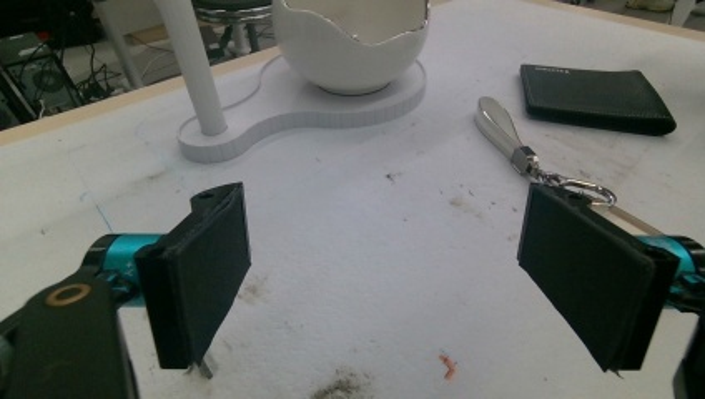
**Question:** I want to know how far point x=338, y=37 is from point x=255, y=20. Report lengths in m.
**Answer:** 0.909

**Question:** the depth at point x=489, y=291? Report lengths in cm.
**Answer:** 19.5

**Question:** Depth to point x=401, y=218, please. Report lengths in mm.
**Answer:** 235

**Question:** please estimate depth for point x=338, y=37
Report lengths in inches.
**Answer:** 10.5

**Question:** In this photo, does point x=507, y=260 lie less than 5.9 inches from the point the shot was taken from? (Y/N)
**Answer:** N

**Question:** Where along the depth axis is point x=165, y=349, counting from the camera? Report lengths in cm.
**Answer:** 7.1

